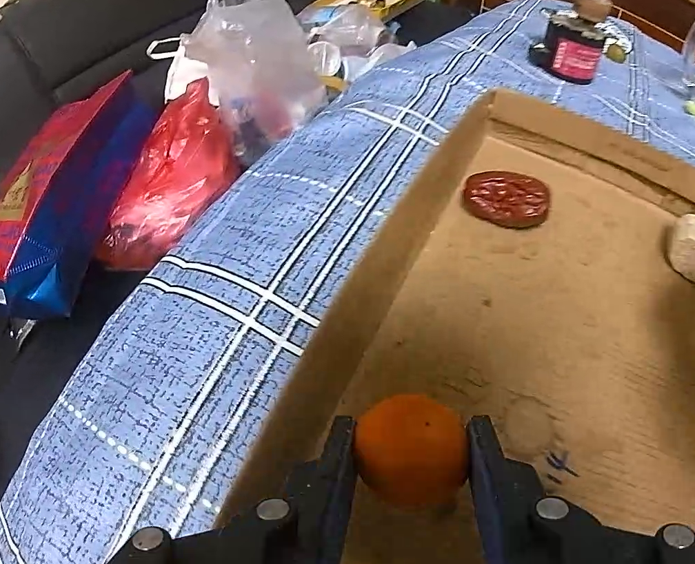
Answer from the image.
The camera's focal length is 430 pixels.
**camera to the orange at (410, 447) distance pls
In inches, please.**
3.8 in

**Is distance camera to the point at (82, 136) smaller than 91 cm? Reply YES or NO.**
YES

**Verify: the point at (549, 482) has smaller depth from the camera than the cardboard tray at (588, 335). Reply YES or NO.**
YES

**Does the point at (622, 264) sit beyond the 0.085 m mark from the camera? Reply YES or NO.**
YES

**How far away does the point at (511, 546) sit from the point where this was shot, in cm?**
6.1 cm

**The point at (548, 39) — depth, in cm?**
30.8 cm

